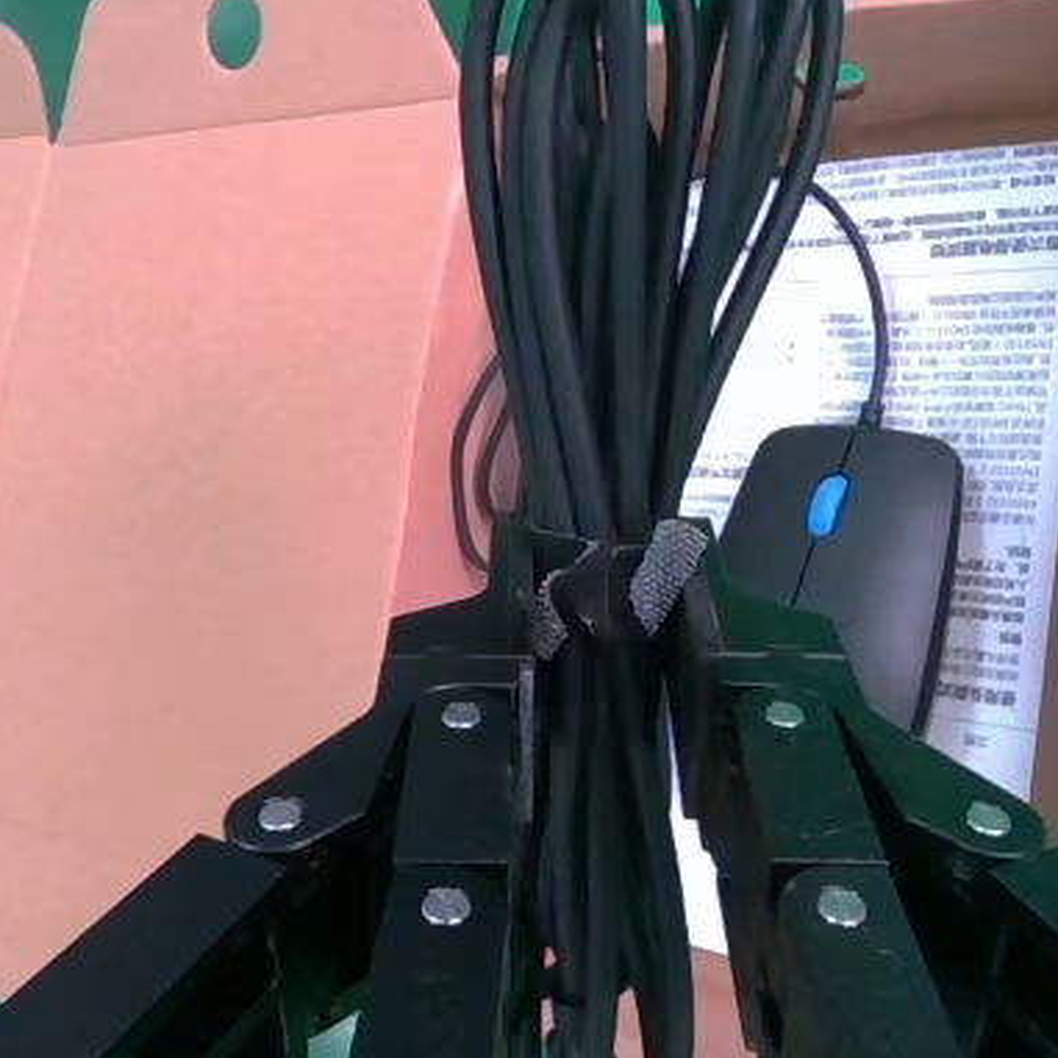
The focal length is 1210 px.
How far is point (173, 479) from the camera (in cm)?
39.7
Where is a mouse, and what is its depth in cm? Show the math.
Pixel: (853, 553)
Opposite edges: (763, 443), (962, 481)
Apparent span = √((962 - 763)² + (481 - 443)²) = 203 px
True span ≈ 4.9 cm
Distance = focal length · true span / apparent span = 1210 · 4.9 / 203 = 29.2 cm
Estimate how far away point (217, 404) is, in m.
0.39
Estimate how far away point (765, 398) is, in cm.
31.1
